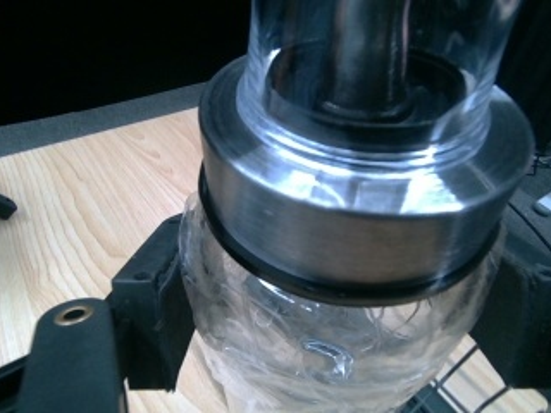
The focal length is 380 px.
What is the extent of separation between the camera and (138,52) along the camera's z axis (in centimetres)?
163.3

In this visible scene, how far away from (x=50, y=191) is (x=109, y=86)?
1.407m

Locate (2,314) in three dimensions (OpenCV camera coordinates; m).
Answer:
(-0.227, 0.090, 0.317)

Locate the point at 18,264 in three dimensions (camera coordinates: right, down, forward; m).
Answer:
(-0.239, 0.054, 0.353)

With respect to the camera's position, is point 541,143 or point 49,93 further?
point 541,143

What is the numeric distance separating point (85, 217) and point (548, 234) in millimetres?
1554

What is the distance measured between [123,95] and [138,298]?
72.86 inches

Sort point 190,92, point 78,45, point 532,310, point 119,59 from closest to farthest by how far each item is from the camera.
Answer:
point 532,310 < point 78,45 < point 119,59 < point 190,92

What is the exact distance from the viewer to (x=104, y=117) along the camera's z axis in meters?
1.658

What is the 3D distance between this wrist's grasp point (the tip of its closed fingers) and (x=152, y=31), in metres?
1.767

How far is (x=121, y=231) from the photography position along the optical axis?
392 millimetres

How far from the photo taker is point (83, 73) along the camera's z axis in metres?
1.545

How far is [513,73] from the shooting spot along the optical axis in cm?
186.5

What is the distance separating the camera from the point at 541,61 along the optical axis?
1743mm

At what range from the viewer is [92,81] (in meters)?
1.590

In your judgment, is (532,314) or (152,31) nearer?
(532,314)

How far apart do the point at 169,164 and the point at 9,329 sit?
24.3 cm

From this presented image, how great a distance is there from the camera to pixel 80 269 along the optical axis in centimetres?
35.5

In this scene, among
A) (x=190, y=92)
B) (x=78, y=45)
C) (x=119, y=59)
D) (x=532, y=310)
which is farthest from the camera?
(x=190, y=92)

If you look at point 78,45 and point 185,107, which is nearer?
point 78,45

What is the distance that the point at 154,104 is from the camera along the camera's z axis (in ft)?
5.856

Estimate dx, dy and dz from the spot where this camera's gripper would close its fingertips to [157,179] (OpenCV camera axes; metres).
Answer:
(-0.154, -0.039, 0.344)

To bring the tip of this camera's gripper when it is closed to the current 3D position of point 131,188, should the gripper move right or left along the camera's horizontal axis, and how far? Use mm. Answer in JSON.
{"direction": "left", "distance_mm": 179}

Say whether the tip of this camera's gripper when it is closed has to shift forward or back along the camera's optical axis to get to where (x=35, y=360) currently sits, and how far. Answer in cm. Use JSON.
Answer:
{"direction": "back", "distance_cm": 5.7}

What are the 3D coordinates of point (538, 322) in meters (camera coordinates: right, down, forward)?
(0.049, 0.022, 0.067)

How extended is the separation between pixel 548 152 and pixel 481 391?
1.919 m
